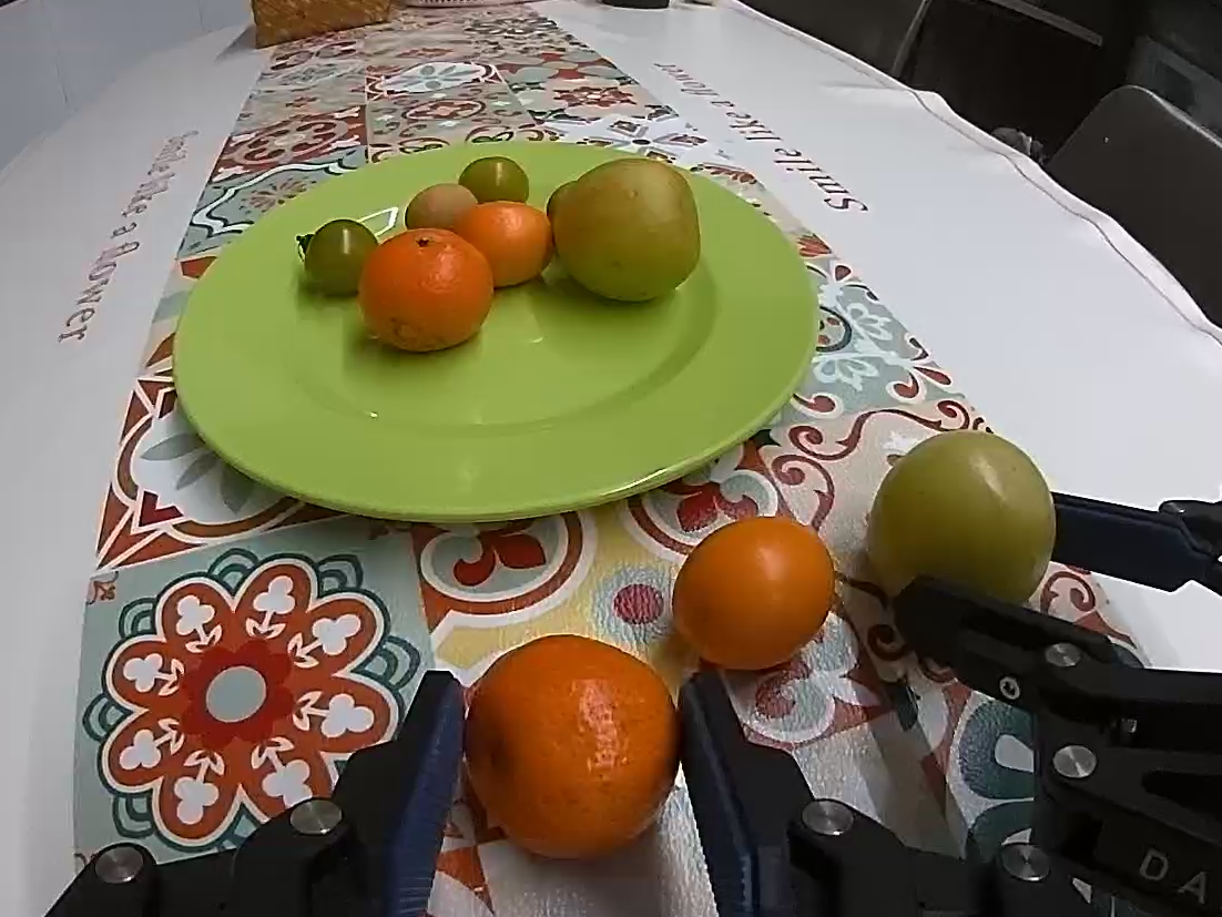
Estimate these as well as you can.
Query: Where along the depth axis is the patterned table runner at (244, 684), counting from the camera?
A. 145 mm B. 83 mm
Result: A
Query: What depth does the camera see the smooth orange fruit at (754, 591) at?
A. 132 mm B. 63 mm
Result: A
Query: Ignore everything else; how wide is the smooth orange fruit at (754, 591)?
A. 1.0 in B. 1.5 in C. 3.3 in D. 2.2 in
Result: B
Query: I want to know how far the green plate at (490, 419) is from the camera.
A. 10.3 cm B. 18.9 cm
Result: B
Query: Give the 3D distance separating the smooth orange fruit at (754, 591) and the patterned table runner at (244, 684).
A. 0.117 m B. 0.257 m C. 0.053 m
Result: A
